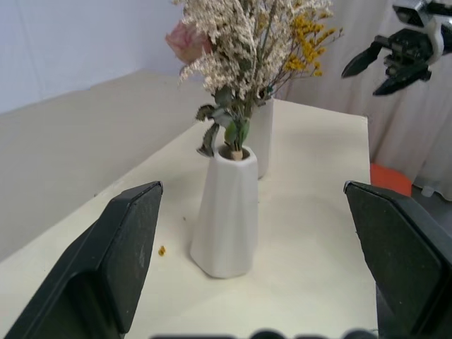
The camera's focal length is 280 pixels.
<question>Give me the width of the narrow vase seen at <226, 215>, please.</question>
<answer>63 mm</answer>
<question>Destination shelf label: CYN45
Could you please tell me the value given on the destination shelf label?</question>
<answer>CYN45</answer>
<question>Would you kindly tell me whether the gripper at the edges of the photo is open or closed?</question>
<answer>It is open.</answer>
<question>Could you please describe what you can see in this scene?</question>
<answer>A pale tabletop holds white containers with dried-looking flowers in white, yellow and pink. Dark gripper fingers frame the view on both sides, and a black robotic hand is visible at the upper right. Behind the table there is a plain light wall and a greyish curtain.</answer>
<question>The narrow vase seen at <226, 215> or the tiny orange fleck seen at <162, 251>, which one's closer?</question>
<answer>the narrow vase</answer>
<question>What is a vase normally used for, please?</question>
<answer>Holding and displaying flowers.</answer>
